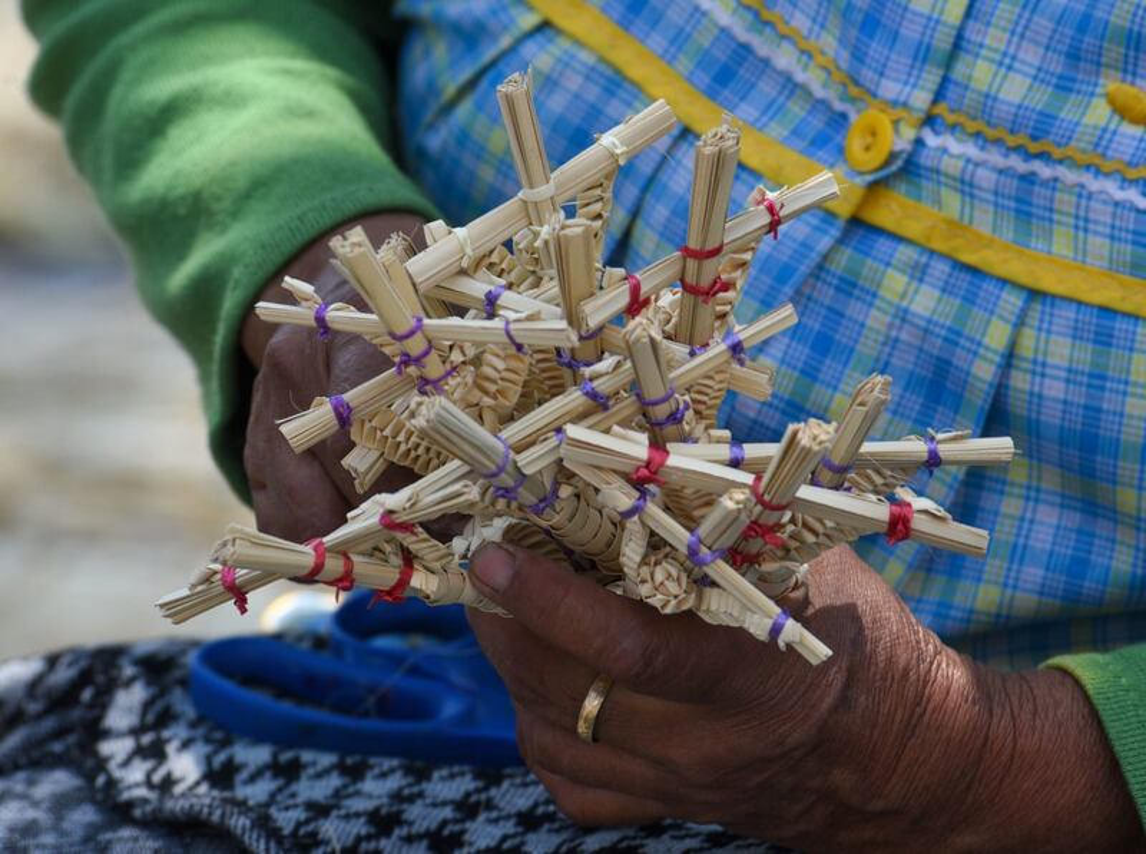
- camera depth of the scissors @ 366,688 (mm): 548
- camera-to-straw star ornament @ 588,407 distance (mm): 396
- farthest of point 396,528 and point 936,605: point 936,605
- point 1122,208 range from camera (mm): 469
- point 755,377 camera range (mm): 418
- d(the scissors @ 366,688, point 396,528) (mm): 160
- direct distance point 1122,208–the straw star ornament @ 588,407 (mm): 145
